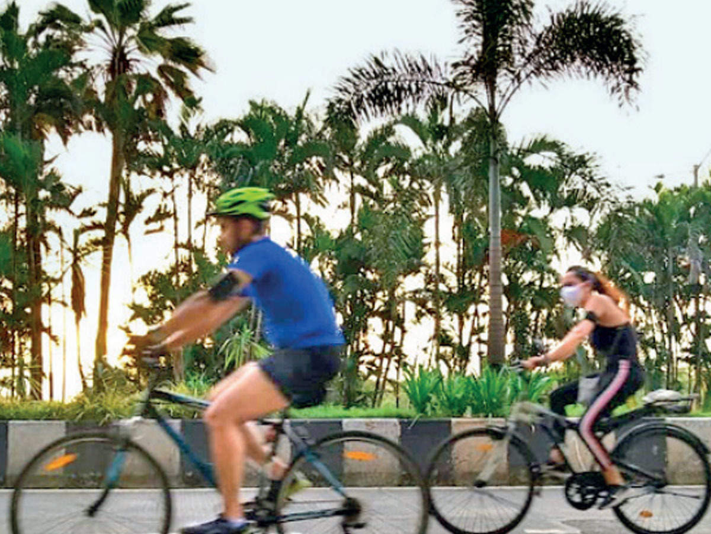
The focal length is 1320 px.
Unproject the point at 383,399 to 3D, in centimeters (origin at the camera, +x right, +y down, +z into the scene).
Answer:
(94, 448, 4484)

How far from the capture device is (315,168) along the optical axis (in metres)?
40.8

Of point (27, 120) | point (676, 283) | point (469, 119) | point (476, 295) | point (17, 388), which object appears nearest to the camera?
point (17, 388)

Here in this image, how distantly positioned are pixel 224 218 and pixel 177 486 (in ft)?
18.7

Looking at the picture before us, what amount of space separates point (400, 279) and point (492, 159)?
23.4 meters

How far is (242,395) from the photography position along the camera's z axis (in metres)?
5.91

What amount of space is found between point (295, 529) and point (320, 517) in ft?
0.46

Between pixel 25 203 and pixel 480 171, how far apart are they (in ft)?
68.8

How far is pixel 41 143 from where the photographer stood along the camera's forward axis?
4025 cm

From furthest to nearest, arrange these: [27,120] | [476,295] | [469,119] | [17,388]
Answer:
1. [476,295]
2. [27,120]
3. [469,119]
4. [17,388]

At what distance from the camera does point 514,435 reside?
8.05 metres

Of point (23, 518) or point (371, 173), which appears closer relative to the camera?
point (23, 518)

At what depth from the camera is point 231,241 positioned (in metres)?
6.05

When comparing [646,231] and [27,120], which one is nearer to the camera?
[27,120]

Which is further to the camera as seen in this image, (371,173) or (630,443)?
(371,173)

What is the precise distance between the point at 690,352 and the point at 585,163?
37934 millimetres

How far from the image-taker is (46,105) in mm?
40062

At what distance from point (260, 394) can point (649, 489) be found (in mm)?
3386

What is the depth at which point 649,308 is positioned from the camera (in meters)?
58.2

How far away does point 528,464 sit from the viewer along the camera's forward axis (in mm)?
7930

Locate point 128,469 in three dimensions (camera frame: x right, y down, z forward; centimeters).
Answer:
(-109, 97, 636)

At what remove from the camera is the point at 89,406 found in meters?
11.6

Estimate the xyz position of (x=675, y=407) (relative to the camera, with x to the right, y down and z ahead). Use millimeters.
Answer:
(2068, 909, 8523)
